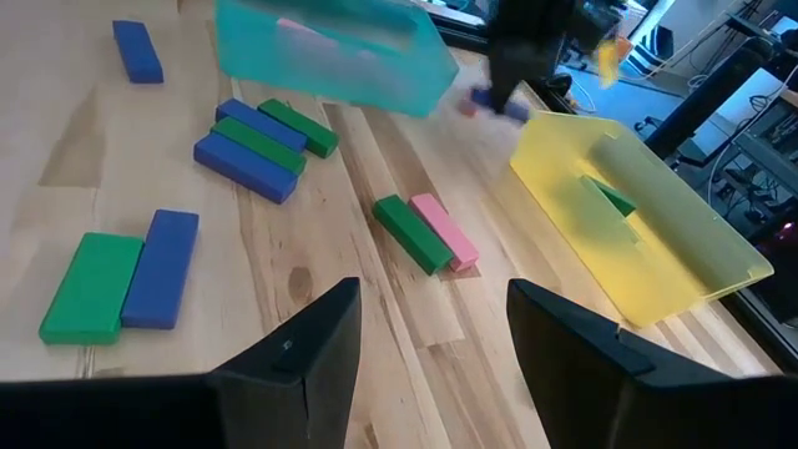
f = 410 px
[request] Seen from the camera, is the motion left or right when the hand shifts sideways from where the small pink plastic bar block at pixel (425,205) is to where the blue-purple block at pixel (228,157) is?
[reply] Left.
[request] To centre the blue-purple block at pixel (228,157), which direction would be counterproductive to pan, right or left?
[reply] Right.
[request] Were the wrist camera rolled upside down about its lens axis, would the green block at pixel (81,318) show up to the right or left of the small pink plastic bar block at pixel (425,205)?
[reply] Right.
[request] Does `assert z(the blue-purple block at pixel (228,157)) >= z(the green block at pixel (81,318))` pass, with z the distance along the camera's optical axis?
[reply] Yes.
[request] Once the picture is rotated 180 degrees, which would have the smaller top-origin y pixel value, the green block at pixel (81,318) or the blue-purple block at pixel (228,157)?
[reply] The green block.
